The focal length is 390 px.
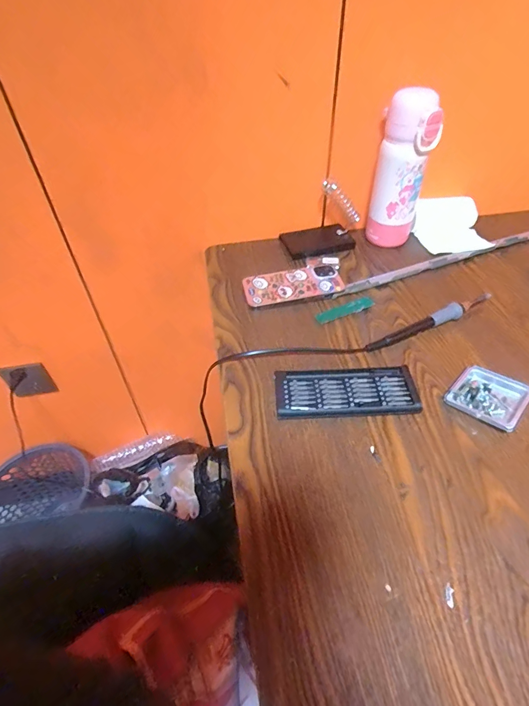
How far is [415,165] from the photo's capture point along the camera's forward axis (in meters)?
0.541

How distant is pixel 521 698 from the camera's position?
0.260 metres

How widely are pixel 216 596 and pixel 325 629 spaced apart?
0.264 metres

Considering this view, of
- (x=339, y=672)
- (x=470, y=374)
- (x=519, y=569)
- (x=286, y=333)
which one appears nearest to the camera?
(x=339, y=672)

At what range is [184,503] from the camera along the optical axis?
818 mm

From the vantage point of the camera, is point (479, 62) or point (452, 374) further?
point (479, 62)

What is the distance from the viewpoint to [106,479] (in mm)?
936

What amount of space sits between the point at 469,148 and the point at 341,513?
2.254ft

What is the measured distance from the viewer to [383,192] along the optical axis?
57.7 centimetres

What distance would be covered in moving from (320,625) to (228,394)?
9.34 inches

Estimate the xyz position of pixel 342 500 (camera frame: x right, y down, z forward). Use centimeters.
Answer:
(7.2, 13.6, 35.9)

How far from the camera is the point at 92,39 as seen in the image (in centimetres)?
30.2

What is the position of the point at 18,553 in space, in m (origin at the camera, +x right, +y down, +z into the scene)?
(-0.310, 0.253, 0.488)

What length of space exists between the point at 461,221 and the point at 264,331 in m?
0.414

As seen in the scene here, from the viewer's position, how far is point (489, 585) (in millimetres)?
307

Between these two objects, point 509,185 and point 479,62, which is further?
point 509,185

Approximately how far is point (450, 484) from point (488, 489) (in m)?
0.033

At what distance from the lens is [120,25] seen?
0.316m

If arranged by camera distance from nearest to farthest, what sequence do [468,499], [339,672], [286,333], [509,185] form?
[339,672]
[468,499]
[286,333]
[509,185]

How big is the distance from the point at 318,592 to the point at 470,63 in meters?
0.755

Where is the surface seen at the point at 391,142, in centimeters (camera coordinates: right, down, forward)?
(17.5, -28.9, 53.3)

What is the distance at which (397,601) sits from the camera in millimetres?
302
